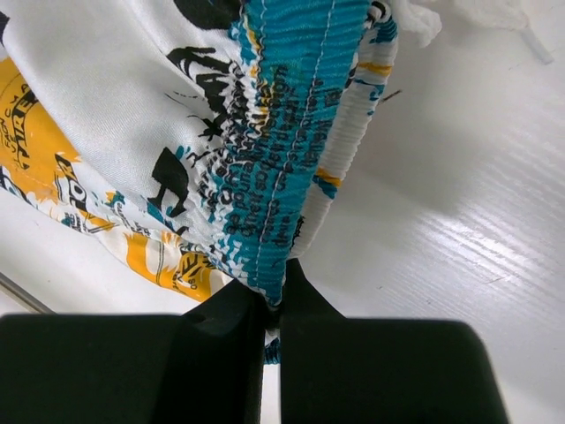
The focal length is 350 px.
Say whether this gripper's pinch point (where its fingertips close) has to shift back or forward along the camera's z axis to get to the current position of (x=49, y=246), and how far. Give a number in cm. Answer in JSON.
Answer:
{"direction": "forward", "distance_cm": 14.3}

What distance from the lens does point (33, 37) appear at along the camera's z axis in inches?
4.29

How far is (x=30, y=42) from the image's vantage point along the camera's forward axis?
0.11 metres

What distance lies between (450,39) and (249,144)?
0.08 m

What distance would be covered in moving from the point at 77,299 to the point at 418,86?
341mm

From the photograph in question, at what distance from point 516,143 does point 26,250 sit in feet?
1.25

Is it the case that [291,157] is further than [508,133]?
No

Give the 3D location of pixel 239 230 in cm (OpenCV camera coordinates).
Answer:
(-1.3, 0.6, 8.9)

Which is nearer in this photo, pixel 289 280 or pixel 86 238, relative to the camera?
pixel 289 280

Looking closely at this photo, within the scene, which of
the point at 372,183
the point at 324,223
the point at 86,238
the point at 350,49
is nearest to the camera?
the point at 350,49

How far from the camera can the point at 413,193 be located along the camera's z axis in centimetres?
13.7

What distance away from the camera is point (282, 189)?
0.276 ft

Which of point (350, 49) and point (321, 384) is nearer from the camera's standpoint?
point (321, 384)

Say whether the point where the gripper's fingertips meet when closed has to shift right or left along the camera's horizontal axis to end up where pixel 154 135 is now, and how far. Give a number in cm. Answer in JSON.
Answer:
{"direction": "left", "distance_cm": 3.5}

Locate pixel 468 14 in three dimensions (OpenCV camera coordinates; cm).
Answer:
(5.4, -5.9, 10.3)

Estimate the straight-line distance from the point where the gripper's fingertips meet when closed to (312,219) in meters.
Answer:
0.04

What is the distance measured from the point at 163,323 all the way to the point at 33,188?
18.0cm

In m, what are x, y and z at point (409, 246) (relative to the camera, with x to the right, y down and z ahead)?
(0.051, 0.016, 0.149)

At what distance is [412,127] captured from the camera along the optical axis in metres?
0.12

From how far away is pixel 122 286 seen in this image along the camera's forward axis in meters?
0.27

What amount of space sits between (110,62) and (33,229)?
0.25 meters

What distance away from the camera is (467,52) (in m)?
0.11

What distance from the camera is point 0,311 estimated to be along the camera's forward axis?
1.285 ft

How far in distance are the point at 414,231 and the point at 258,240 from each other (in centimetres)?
8.2

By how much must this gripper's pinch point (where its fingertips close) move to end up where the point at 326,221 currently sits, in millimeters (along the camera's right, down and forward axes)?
(22, -14, 12)

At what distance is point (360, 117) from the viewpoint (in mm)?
100

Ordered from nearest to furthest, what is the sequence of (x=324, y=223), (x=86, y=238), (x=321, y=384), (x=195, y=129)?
(x=321, y=384) < (x=195, y=129) < (x=324, y=223) < (x=86, y=238)
